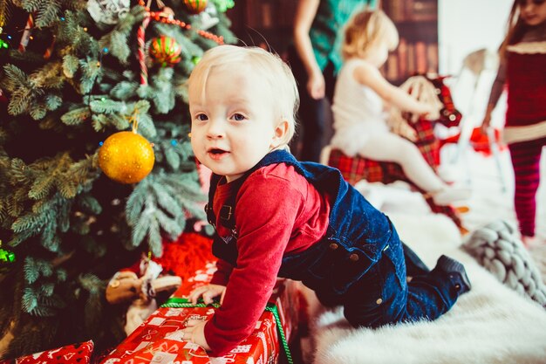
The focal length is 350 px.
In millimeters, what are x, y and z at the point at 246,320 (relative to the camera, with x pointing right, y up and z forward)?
(-45, -234, 596)

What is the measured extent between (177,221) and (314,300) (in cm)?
48

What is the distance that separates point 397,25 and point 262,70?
2569mm

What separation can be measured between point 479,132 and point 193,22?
181 cm

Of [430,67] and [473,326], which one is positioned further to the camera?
[430,67]

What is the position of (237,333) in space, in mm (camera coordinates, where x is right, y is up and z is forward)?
(-60, -258, 600)

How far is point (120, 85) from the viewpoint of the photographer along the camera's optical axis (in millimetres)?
962

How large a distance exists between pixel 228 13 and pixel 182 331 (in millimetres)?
2650

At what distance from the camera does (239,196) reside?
651mm

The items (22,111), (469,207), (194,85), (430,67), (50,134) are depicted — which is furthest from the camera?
(430,67)

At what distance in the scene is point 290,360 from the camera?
75 cm

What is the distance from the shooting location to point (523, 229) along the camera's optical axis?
137 centimetres

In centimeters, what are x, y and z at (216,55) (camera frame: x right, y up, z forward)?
(-10, 23, 65)

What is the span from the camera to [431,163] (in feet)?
4.99

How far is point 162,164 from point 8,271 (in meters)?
0.49

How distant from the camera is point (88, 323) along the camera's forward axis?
0.93 metres

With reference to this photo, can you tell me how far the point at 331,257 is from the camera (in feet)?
2.35

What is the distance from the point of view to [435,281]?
838 millimetres

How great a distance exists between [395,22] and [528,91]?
1773mm

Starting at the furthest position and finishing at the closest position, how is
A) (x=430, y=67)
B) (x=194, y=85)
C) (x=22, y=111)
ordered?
(x=430, y=67) > (x=22, y=111) > (x=194, y=85)

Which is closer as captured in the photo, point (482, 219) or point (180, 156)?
point (180, 156)

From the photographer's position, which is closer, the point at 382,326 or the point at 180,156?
the point at 382,326

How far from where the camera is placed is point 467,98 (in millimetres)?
2592
